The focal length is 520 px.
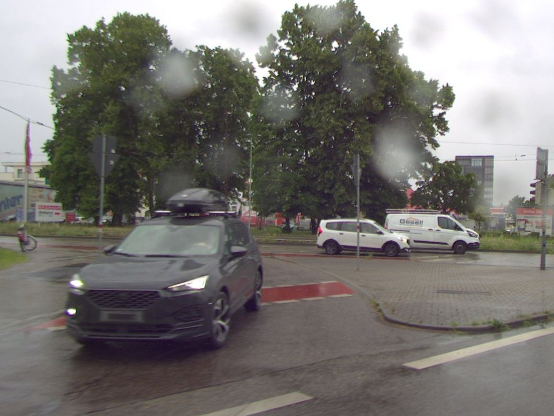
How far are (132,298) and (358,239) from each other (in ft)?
61.2

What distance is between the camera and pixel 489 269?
679 inches

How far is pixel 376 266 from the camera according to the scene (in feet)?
59.6

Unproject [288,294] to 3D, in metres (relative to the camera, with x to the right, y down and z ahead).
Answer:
(0.26, 1.77, 11.12)

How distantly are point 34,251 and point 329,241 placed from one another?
489 inches

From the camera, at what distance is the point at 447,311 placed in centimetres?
866

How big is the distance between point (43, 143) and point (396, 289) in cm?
6496

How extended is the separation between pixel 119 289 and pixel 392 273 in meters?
11.2

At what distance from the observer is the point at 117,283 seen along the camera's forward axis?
6093mm

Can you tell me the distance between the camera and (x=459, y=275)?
15.2 meters

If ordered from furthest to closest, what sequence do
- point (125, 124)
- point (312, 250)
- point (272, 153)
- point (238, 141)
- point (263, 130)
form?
point (238, 141) > point (125, 124) > point (263, 130) > point (272, 153) > point (312, 250)

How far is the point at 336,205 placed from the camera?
160ft

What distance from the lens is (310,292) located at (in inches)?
458

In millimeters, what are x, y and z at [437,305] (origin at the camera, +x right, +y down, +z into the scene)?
(2954, 1712, 9371)

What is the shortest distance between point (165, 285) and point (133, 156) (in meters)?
54.3

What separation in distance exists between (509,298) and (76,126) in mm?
60292

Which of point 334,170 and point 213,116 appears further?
point 213,116

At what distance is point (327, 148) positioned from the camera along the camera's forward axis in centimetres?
5050

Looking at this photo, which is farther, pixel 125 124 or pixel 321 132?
pixel 125 124

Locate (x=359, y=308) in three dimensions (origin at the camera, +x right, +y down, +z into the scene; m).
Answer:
(1.50, 1.72, 9.22)

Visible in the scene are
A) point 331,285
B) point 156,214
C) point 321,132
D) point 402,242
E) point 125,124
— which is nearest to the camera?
point 156,214

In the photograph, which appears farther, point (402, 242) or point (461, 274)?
point (402, 242)

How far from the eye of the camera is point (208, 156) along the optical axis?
66080mm
